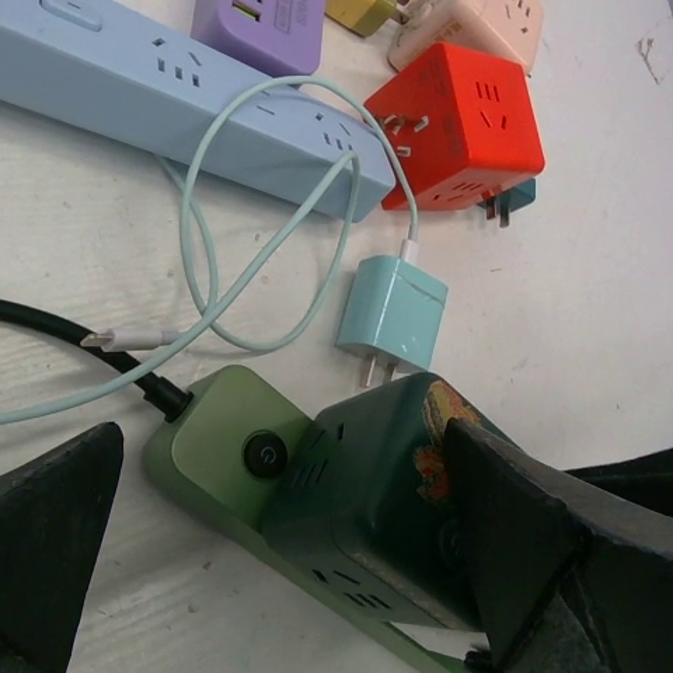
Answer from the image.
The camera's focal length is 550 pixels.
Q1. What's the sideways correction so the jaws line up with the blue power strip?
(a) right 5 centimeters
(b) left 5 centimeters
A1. b

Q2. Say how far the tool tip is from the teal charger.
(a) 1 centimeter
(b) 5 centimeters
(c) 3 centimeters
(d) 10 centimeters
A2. d

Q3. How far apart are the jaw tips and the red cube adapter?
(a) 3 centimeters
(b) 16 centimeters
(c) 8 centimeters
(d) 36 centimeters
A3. b

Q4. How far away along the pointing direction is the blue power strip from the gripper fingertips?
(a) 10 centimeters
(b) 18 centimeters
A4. a

